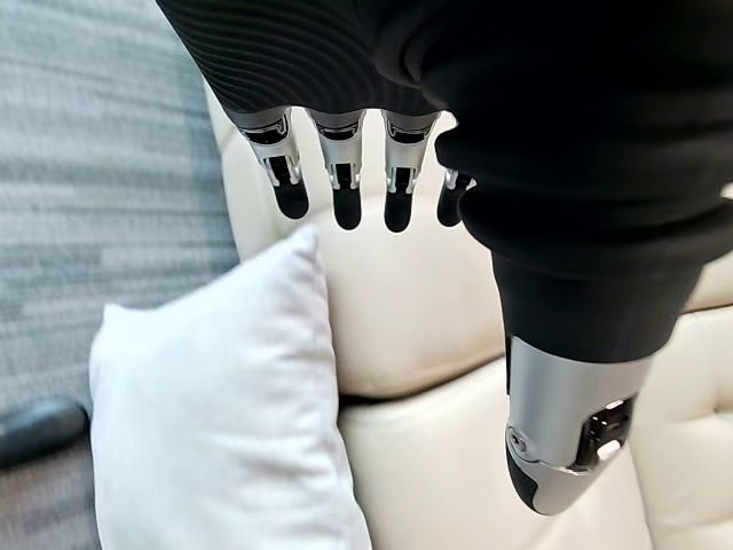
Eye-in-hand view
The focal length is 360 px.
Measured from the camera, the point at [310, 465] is 31.4 centimeters away.
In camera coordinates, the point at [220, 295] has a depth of 34.2 centimeters.
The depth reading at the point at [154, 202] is 57.0 centimeters.
